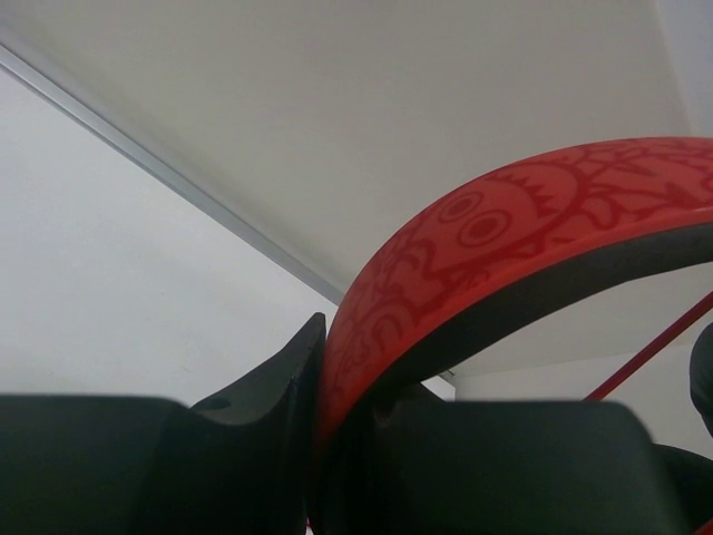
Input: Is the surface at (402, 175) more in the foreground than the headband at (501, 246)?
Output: No.
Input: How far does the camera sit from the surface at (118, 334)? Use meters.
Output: 0.486 meters.
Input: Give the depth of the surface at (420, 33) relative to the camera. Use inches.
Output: 15.5 inches.
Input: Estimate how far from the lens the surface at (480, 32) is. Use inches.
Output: 15.1 inches.
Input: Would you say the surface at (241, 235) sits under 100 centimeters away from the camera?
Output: Yes.
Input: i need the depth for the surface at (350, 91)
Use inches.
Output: 17.9 inches.
